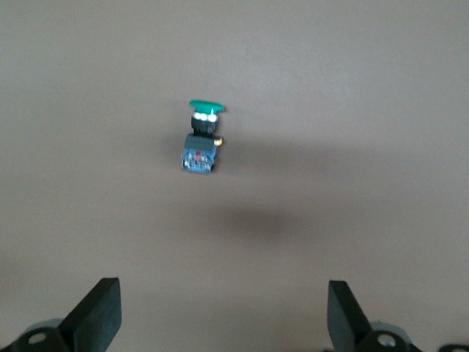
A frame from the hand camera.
Sideways, where's the point at 204,137 compared to the fingertips? 4 cm left.
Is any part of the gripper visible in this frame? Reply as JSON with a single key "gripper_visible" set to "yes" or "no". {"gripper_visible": "yes"}
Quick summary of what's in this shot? A small toy figure with a green top, dark middle and blue lower part lies on a plain greyish-beige surface, with dark gripper parts at the bottom corners.
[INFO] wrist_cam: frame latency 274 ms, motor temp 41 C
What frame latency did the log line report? The log reported a frame latency of 274 ms.
